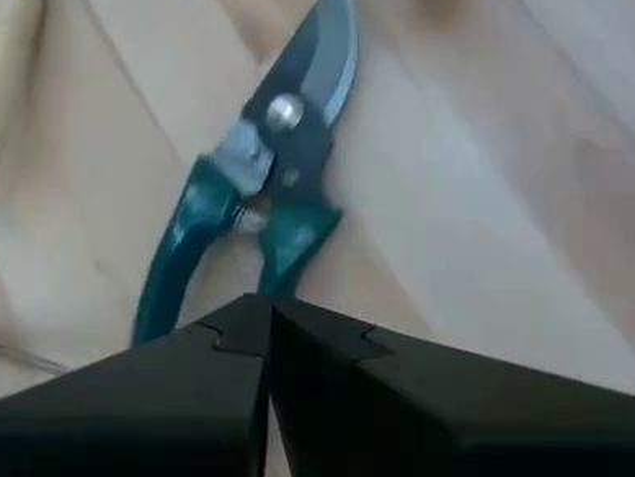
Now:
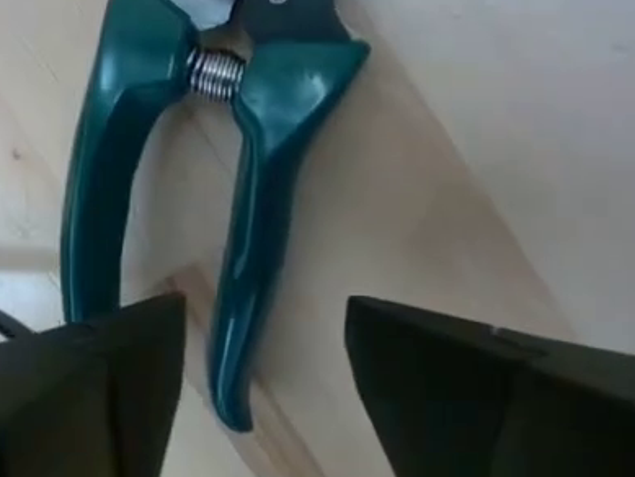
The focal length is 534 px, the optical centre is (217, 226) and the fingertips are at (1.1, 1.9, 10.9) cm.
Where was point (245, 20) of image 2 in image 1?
[270, 191]
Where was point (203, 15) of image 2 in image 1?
[246, 186]
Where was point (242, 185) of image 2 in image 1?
[262, 289]
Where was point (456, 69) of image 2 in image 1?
[395, 232]
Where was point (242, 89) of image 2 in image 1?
[265, 231]
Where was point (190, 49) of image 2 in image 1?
[235, 206]
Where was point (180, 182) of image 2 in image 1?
[216, 290]
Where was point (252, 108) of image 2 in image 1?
[270, 244]
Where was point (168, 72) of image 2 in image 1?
[221, 218]
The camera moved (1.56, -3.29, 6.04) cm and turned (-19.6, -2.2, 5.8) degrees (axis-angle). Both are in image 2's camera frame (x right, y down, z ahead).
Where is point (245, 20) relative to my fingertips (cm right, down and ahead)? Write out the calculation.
In image 1: (270, 191)
Lens distortion: small
Without the rotation = (270, 191) rotated by (19.6, 2.2, -5.8) degrees = (283, -12)
Shift in x = 283 − 245 = 38 px
Pixels from centre = 283 − 217 = 66 px
Depth = (focal length × move right − pixels from centre × move ahead) ÷ shift = (534 × 1.56 − 66 × 6.04) ÷ 38 = (833.04 − 398.64) ÷ 38 = 434.4 ÷ 38 = 11.4 cm
Right of the camera = (x − centre x) × depth ÷ focal length = (245 − 217) × 11.4 ÷ 534 = 0.6 cm
Down from the camera = (y − centre y) × depth ÷ focal length = (20 − 226) × 11.4 ÷ 534 = -4.4 cm
Offset = (right, down, depth) − fingertips = (0.6, -4.4, 11.4) − (1.1, 1.9, 10.9) = (-0.5, -6.3, 0.5) cm
Between the fingers? no
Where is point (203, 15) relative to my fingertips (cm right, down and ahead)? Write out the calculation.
In image 1: (246, 186)
Lens distortion: small
Without the rotation = (246, 186) rotated by (19.6, 2.2, -5.8) degrees = (256, -15)
Shift in x = 256 − 203 = 53 px
Pixels from centre = 256 − 217 = 39 px
Depth = (focal length × move right − pixels from centre × move ahead) ÷ shift = (534 × 1.56 − 39 × 6.04) ÷ 53 = (833.04 − 235.56) ÷ 53 = 597.48 ÷ 53 = 11.3 cm
Right of the camera = (x − centre x) × depth ÷ focal length = (203 − 217) × 11.3 ÷ 534 = -0.3 cm
Down from the camera = (y − centre y) × depth ÷ focal length = (15 − 226) × 11.3 ÷ 534 = -4.5 cm
Offset = (right, down, depth) − fingertips = (-0.3, -4.5, 11.3) − (1.1, 1.9, 10.9) = (-1.4, -6.4, 0.4) cm
Between the fingers? no
